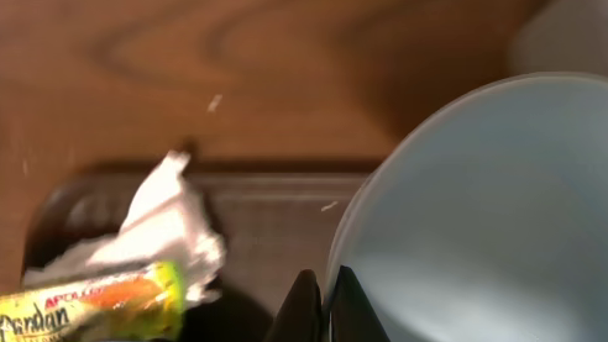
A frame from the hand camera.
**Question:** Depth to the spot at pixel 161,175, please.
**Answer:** About 0.271 metres

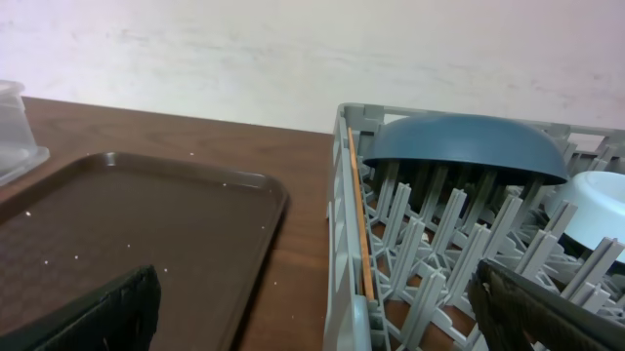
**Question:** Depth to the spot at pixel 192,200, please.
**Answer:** About 0.399 metres

